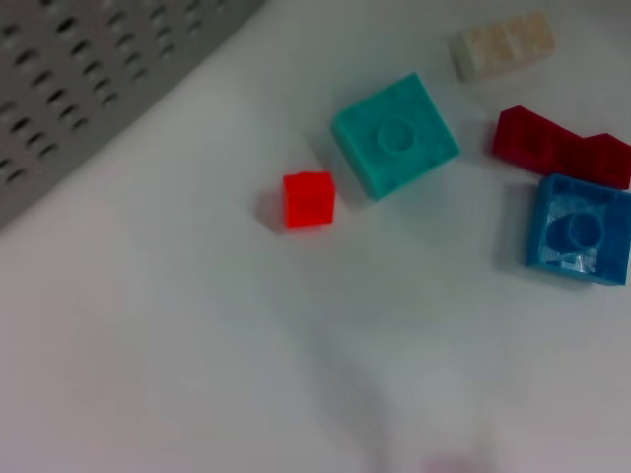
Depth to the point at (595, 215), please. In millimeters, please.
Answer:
207 millimeters
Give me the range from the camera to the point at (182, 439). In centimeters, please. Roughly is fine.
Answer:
19 centimeters
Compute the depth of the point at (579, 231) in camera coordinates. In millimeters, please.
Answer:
207 millimeters
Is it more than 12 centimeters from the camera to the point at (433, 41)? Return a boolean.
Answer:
True
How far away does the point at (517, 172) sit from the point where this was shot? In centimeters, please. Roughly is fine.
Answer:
21 centimeters
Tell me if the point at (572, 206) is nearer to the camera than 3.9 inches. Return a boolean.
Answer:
False
